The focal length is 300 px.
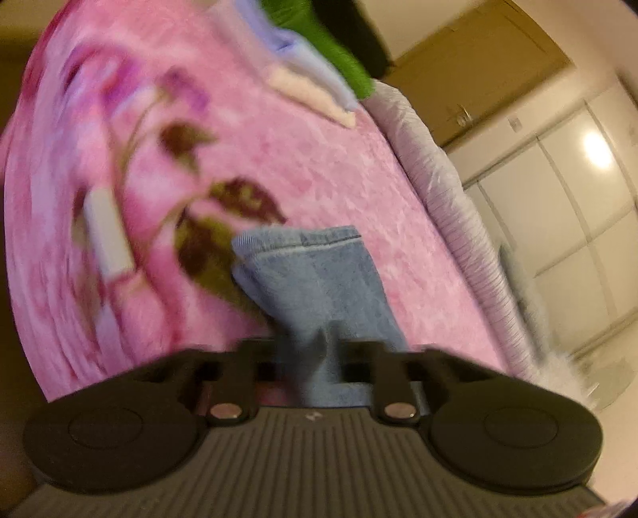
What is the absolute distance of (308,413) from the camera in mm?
66

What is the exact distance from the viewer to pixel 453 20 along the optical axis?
1.29m

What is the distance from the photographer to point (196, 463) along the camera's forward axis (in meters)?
0.05

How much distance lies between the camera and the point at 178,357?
0.09 meters

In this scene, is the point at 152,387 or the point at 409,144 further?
the point at 409,144

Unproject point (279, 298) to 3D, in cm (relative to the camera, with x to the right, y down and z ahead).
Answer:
(-2.0, 2.4, 16.6)

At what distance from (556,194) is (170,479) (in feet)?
7.27

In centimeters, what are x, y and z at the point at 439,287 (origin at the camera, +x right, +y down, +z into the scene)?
(22.7, 5.7, 51.2)

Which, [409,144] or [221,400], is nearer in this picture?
[221,400]

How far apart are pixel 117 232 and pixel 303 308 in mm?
118

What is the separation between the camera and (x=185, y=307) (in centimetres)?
14.9

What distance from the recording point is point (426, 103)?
5.173 feet

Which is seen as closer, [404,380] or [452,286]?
[404,380]

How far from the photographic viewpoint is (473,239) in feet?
2.51

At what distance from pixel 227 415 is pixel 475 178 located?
2.03 meters

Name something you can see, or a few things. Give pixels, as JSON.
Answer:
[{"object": "leg", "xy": [298, 240]}, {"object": "jeans", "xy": [319, 286]}]

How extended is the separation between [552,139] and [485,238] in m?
1.41

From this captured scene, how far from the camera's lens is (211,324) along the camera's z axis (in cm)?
15.3
